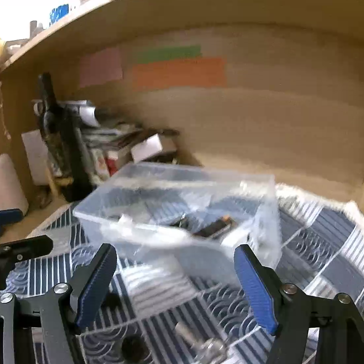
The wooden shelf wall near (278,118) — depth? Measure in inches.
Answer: 13.4 in.
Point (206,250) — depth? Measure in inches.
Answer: 7.7 in.
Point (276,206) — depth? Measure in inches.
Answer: 8.9 in.
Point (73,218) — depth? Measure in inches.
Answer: 13.6 in.
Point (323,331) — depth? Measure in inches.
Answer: 1.9 in.
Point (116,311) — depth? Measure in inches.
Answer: 7.4 in.
